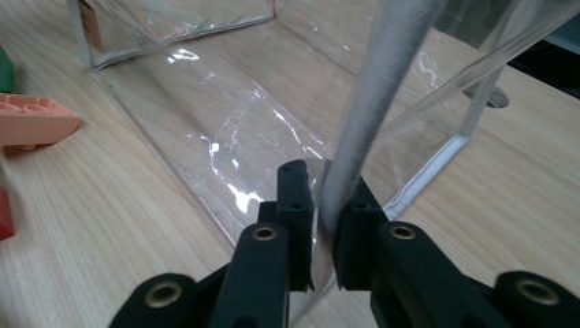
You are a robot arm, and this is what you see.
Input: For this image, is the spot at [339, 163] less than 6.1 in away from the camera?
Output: Yes
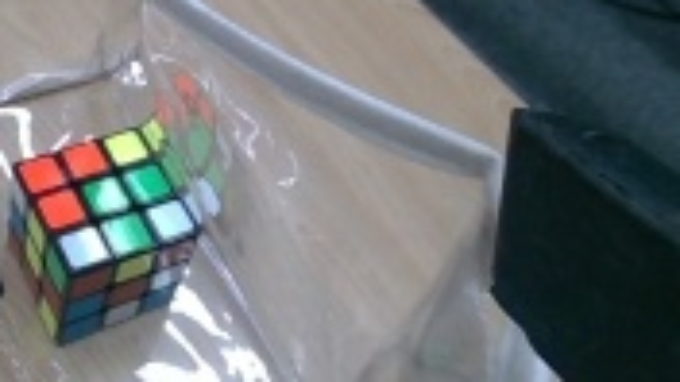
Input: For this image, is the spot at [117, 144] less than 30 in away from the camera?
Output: Yes
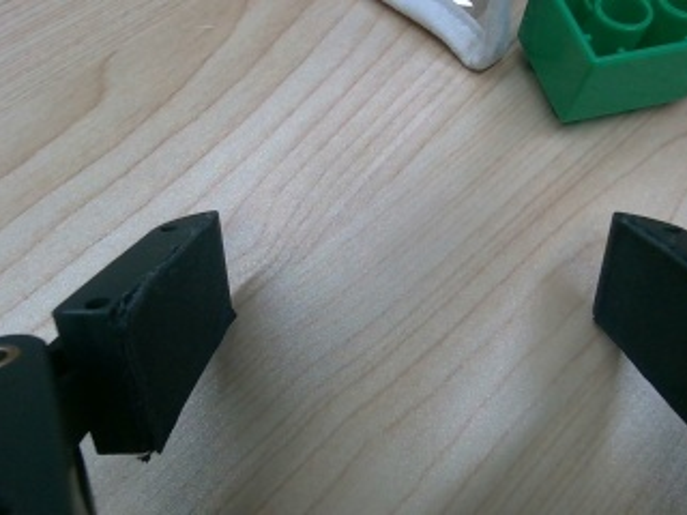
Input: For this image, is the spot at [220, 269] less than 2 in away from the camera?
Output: No
